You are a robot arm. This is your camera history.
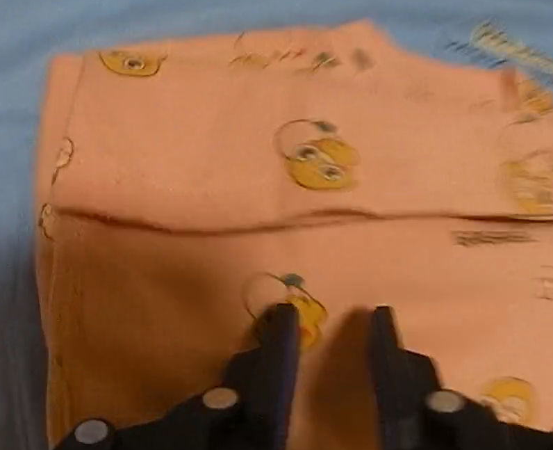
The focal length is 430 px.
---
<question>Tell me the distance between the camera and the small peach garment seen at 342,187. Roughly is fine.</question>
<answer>6 inches</answer>
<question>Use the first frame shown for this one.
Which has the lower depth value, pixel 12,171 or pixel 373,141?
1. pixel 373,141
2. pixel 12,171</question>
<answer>2</answer>
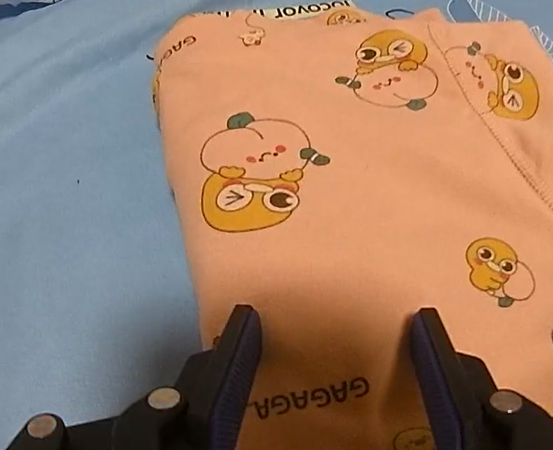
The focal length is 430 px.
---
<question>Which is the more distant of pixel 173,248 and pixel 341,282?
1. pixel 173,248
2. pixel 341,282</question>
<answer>1</answer>
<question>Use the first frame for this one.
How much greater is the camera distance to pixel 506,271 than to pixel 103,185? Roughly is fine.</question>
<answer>1 inch</answer>
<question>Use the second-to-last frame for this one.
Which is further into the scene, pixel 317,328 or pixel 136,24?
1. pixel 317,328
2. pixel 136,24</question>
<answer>2</answer>
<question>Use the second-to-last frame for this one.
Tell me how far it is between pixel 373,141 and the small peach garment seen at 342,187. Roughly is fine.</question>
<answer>1 inch</answer>
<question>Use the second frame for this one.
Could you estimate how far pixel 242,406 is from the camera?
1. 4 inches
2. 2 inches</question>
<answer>1</answer>
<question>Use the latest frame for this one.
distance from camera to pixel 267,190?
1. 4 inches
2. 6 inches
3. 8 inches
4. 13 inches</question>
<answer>2</answer>
